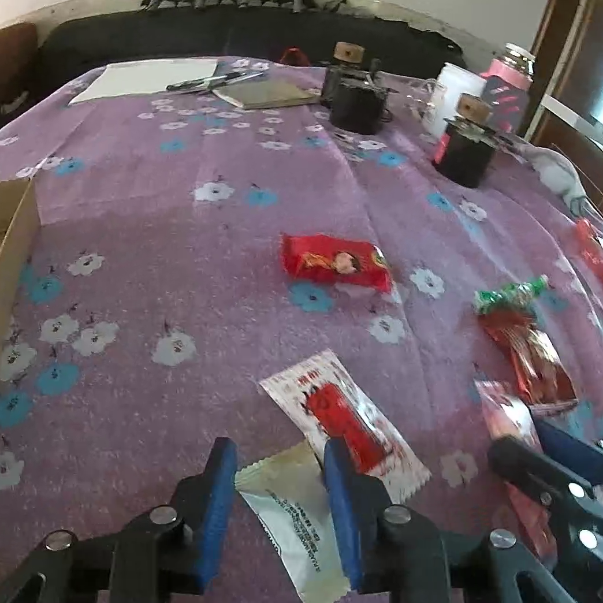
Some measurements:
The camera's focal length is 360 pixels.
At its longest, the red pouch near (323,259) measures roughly 0.057 metres.
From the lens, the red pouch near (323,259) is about 0.180 metres away.
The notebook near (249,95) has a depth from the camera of 0.340 metres.
